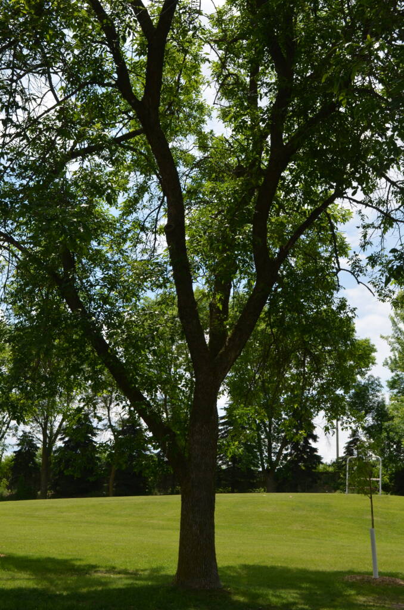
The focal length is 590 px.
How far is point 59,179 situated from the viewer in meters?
9.75

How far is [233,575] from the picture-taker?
14.1 meters

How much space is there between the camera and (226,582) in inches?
510

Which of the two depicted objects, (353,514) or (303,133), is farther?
(353,514)

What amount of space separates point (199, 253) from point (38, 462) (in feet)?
155

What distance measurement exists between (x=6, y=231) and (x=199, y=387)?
15.9 ft

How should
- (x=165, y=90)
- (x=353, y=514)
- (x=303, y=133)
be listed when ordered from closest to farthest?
(x=303, y=133), (x=165, y=90), (x=353, y=514)

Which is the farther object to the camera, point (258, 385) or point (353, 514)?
point (353, 514)

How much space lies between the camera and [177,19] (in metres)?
12.7

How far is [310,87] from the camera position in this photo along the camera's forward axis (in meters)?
11.2

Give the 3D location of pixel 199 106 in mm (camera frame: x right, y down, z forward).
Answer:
(-71, -5266, 15688)

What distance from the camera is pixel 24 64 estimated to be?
9992 mm

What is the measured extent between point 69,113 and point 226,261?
4.20 meters

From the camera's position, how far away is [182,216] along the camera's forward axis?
490 inches

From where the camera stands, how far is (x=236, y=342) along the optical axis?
12.4 meters

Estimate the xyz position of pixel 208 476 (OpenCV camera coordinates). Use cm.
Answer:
(12, 341, 1170)

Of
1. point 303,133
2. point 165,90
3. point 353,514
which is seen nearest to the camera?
point 303,133

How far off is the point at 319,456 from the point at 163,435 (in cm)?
4526

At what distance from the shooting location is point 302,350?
14609 mm

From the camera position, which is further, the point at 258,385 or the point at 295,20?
the point at 258,385

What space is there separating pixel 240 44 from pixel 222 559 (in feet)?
44.6

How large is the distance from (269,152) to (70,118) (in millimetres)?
4366

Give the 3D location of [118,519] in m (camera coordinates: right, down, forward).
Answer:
(-3.89, 9.98, 27.42)
